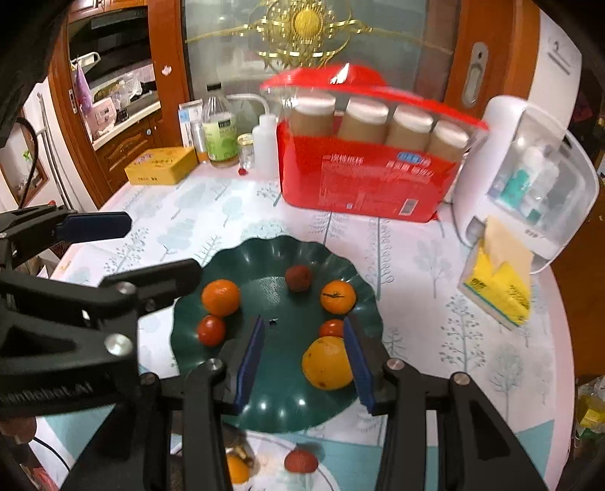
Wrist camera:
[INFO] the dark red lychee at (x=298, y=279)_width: 0.032 m.
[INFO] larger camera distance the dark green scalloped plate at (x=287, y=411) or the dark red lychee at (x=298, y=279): The dark red lychee.
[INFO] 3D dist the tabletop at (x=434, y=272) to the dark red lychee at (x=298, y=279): 0.215 m.
